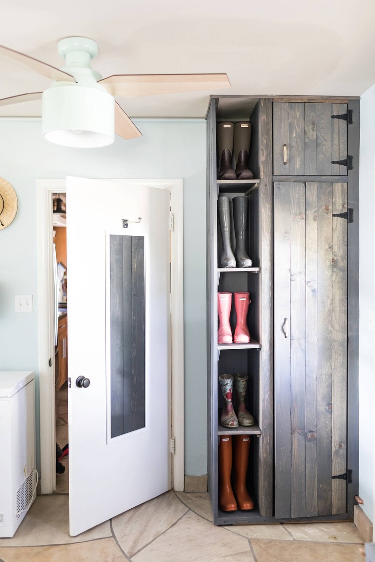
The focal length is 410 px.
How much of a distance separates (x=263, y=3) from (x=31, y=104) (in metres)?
1.52

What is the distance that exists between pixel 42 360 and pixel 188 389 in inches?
39.3

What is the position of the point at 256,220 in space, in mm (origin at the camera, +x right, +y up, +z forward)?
(416, 363, 2496)

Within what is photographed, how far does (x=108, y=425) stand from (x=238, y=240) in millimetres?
1374

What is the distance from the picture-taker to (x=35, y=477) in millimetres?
2705

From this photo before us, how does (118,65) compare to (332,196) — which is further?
(332,196)

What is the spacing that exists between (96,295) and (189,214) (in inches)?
32.6

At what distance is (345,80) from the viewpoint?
7.16 ft

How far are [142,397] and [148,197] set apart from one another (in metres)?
1.29

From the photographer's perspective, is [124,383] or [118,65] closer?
[118,65]

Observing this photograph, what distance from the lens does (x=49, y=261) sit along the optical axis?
9.06 ft

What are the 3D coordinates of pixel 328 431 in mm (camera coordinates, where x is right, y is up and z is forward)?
(831, -884, 2439)

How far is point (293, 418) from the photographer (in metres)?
2.43

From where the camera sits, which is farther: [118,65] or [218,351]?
[218,351]

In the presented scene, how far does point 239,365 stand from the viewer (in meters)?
2.80

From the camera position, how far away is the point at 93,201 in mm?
2430

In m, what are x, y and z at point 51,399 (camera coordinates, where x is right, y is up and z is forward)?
(-0.91, -0.80, 2.77)

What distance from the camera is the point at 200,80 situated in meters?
1.50

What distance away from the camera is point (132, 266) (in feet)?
8.56

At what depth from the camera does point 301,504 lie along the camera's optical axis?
7.97 feet

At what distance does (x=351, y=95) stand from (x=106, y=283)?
1803 mm
